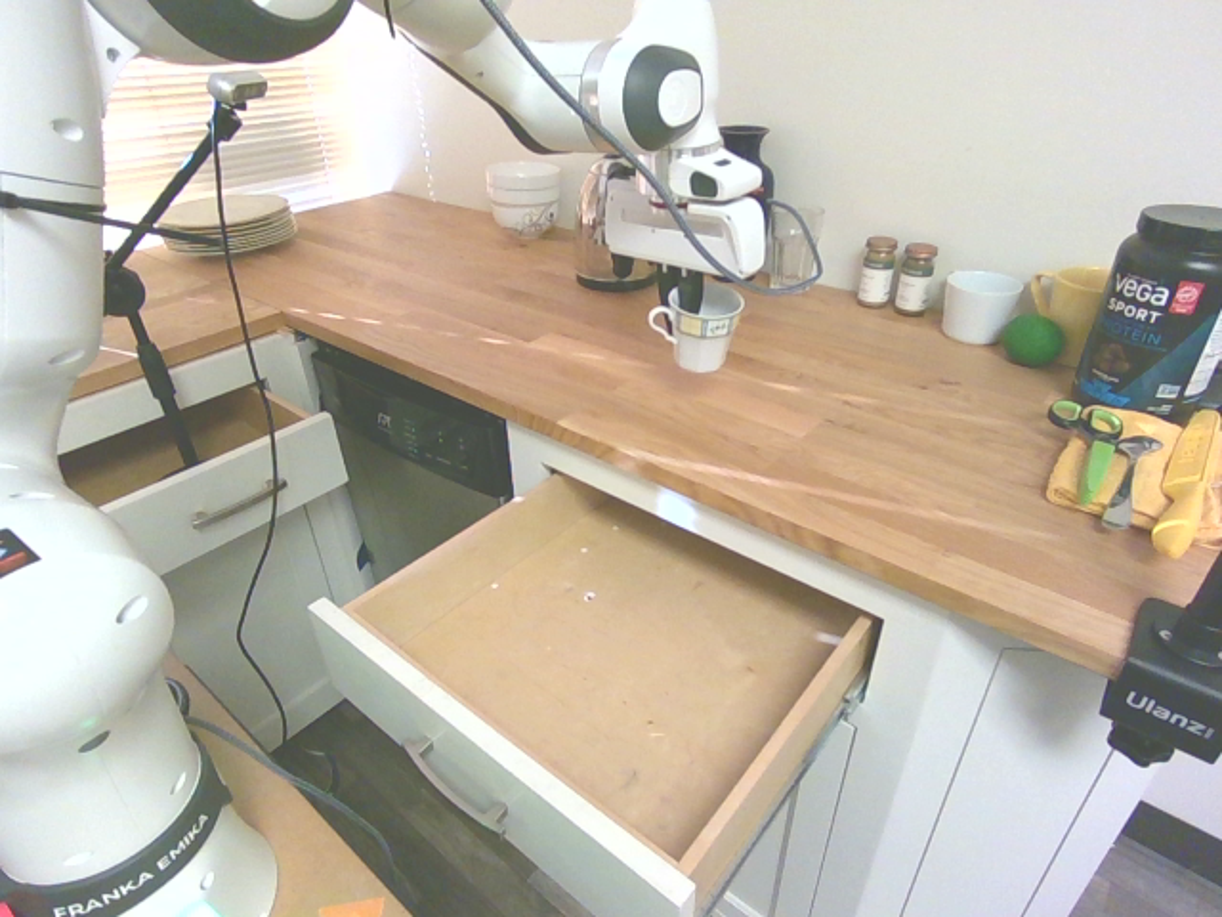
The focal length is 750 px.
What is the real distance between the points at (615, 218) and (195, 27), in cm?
56.0
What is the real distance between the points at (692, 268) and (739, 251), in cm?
7.6
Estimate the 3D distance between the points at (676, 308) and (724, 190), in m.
0.163
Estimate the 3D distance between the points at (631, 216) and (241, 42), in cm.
54.2
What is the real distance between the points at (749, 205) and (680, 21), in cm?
17.3
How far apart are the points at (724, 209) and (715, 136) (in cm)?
7.7
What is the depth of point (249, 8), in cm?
31.4
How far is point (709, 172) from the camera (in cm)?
71.9
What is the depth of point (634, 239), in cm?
83.8
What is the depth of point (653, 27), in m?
0.651
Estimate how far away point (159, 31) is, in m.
0.341
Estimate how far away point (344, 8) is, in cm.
34.5
